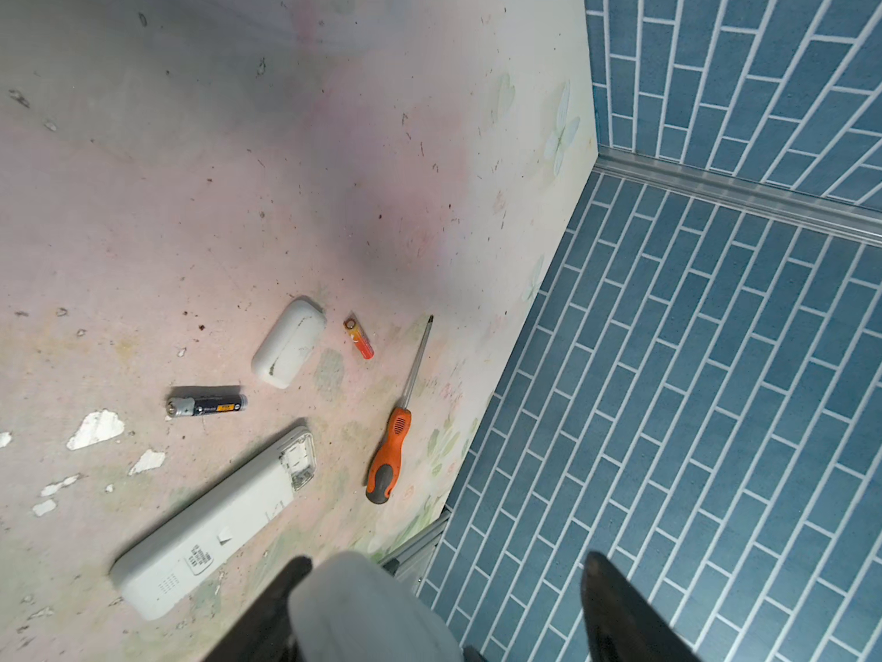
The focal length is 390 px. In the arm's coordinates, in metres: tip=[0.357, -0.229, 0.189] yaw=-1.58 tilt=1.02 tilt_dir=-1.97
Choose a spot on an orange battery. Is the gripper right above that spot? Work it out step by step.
Orange battery: at (353, 328)
Going straight down, the gripper lands at: (85, 300)
Gap right in the picture ≈ 0.121 m
Gap up in the picture ≈ -0.105 m
Picture right, in the arm's axes = (cos(yaw), sin(yaw)) = (cos(-1.58), sin(-1.58)) = (-0.009, -1.000)
Picture up, in the arm's axes = (-sin(yaw), cos(yaw)) = (1.000, -0.009)
Move = gap right · picture right + gap up · picture up = 0.121 · (-0.009, -1.000) + (-0.105) · (1.000, -0.009) = (-0.106, -0.120) m
Target = tip + move = (0.357, -0.229) + (-0.106, -0.120) = (0.251, -0.349) m
Length of the move = √((-0.106)² + (-0.120)²) = 0.160 m
Lined up (within 0.02 m)? 0.160 ≥ 0.02, so no
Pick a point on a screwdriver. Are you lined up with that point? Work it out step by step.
Screwdriver: at (388, 459)
Going straight down, the gripper lands at: (85, 300)
Gap right in the picture ≈ 0.122 m
Gap up in the picture ≈ -0.279 m
Picture right, in the arm's axes = (cos(yaw), sin(yaw)) = (cos(-1.58), sin(-1.58)) = (-0.009, -1.000)
Picture up, in the arm's axes = (-sin(yaw), cos(yaw)) = (1.000, -0.009)
Move = gap right · picture right + gap up · picture up = 0.122 · (-0.009, -1.000) + (-0.279) · (1.000, -0.009) = (-0.280, -0.119) m
Target = tip + move = (0.357, -0.229) + (-0.280, -0.119) = (0.077, -0.348) m
Length of the move = √((-0.280)² + (-0.119)²) = 0.304 m
Lined up (within 0.02 m)? 0.304 ≥ 0.02, so no
